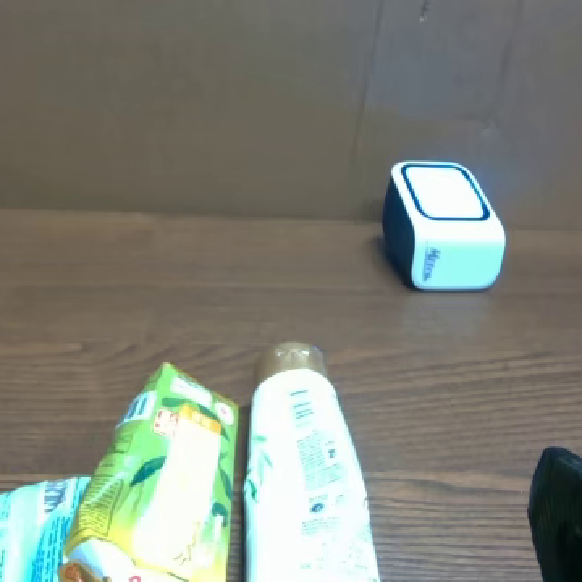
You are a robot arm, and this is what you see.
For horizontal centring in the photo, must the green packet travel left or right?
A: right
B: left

A

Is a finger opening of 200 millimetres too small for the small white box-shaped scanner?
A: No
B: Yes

A

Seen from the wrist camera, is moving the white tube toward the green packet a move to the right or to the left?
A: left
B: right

A

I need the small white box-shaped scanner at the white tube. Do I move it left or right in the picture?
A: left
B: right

A

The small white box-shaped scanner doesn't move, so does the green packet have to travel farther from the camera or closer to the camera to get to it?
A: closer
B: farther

B

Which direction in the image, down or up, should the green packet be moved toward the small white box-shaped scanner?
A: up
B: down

A

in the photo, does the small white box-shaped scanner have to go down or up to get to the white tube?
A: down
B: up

A

